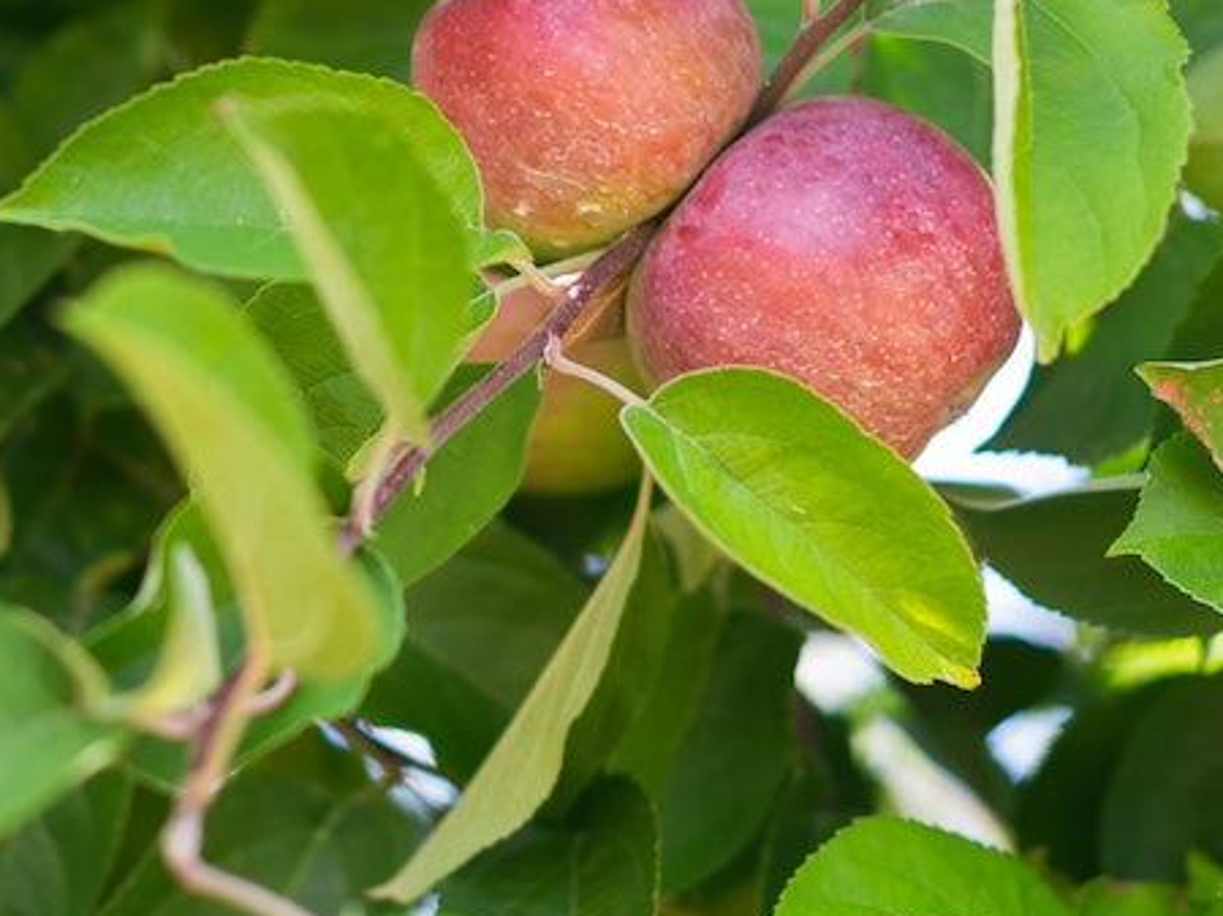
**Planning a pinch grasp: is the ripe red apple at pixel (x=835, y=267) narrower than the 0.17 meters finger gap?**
Yes.

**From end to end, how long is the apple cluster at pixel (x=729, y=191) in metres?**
around 0.129 meters

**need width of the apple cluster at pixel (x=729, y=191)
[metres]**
Best guess: 0.090 meters.

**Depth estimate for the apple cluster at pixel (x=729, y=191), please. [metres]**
Roughly 0.822 meters from the viewpoint.

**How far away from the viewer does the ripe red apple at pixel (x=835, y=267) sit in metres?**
I'd estimate 0.805 meters.

